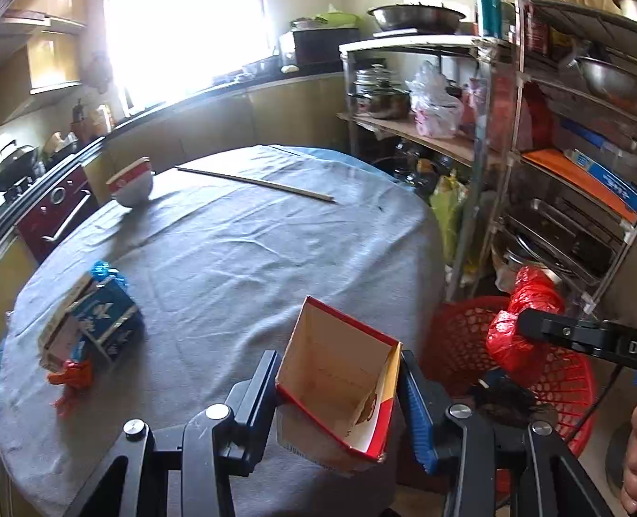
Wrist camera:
So how far away from us is the basket at (570, 383) in this picture? Answer: 22.4 cm
Which of the open red-and-white carton box at (336, 374) and the red-and-white bowl at (132, 183) is the camera farther from? Answer: the red-and-white bowl
Say the depth of the surface at (556, 124). Answer: 51.1 cm
Compute the norm of the vector from the red-and-white bowl at (132, 183) to the bag at (509, 340). Answer: 67.4 cm
Guess how far the bag at (509, 340) is from the lens. Answer: 14.8 cm
Can you tell how far the grey-clothed table at (251, 251) is from the camera? Answer: 36.1 cm
Is the surface at (186, 303) or is the surface at (330, 126) the farther one from the camera? Answer: the surface at (330, 126)
